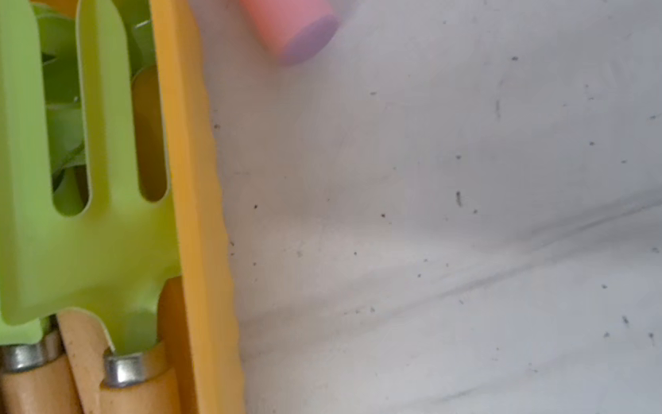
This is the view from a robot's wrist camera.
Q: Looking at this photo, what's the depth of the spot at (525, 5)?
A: Its depth is about 0.185 m.
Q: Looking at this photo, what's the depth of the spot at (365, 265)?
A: Its depth is about 0.194 m.
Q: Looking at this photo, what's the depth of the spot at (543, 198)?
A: Its depth is about 0.187 m.
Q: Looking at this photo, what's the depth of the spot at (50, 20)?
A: Its depth is about 0.152 m.
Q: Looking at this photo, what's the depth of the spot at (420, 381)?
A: Its depth is about 0.194 m.
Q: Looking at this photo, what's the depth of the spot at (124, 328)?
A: Its depth is about 0.156 m.
